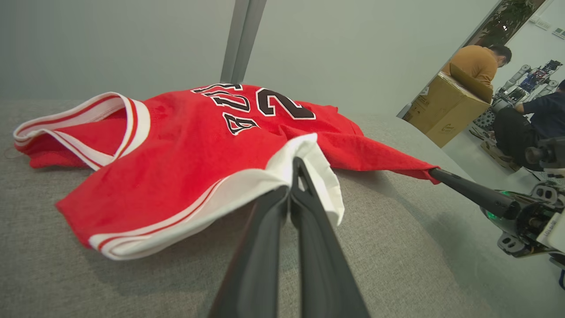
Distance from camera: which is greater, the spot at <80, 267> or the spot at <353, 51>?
the spot at <353, 51>
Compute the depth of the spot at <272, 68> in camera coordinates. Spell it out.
fifty-six centimetres
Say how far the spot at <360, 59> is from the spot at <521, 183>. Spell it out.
one hundred sixty-two centimetres
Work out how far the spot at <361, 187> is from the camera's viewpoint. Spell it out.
twenty-six centimetres
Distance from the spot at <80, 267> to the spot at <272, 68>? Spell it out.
fifty-four centimetres
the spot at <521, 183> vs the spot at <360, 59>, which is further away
the spot at <521, 183>
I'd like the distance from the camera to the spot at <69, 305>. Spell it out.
ten centimetres
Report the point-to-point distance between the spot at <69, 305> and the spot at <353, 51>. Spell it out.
seventy-two centimetres
